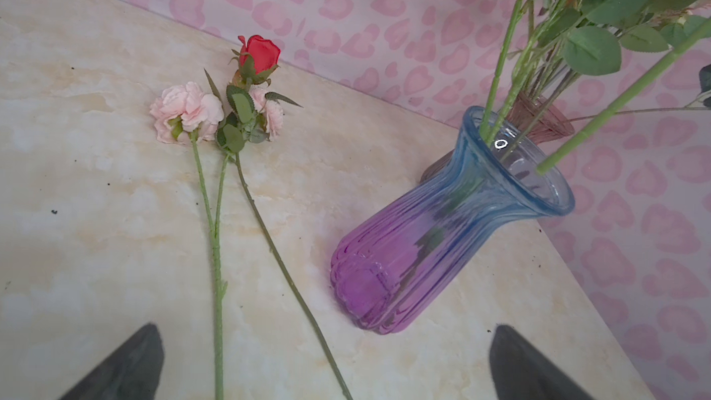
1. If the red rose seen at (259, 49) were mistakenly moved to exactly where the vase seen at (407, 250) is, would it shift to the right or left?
Right
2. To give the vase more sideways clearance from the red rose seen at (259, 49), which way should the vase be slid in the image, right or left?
Right
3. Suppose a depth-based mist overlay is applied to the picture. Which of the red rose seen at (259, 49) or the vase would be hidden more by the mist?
The red rose
